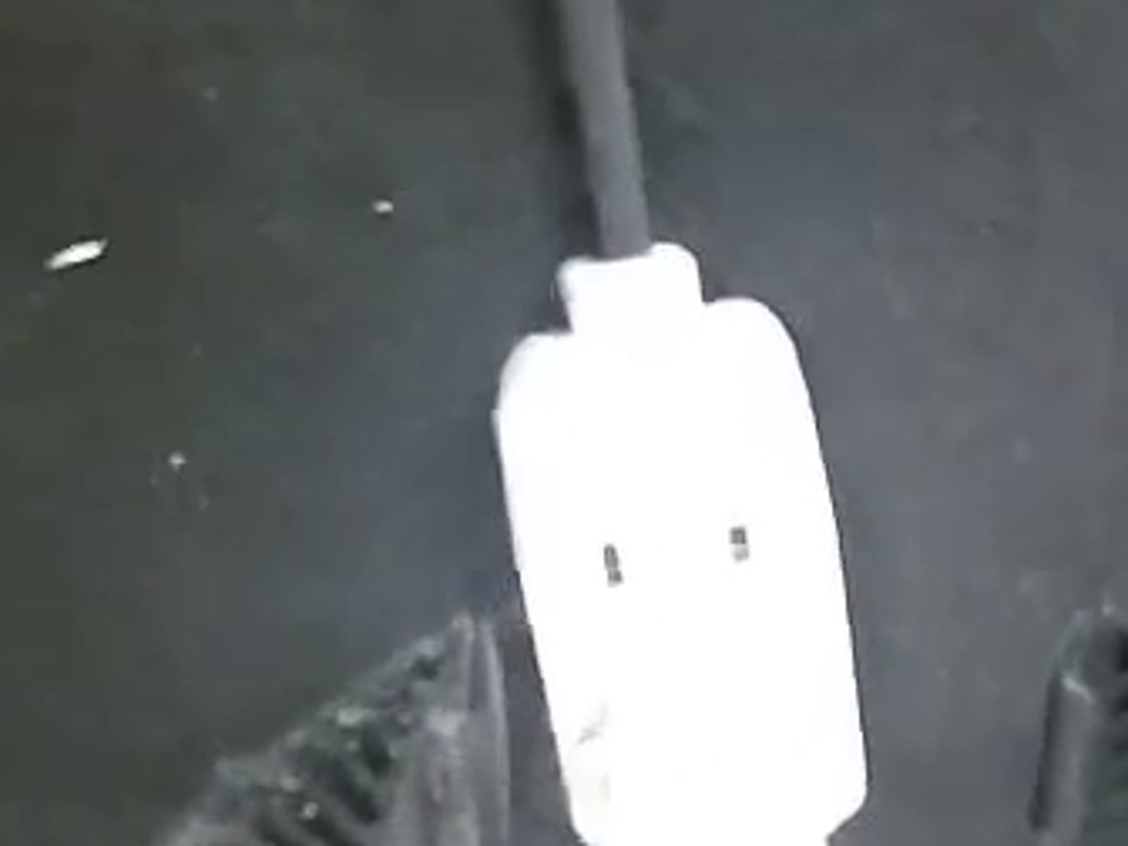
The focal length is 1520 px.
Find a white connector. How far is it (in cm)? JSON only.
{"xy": [656, 428], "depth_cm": 14.1}
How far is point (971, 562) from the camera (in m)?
0.165
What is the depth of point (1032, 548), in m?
0.165
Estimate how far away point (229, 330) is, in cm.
15.1
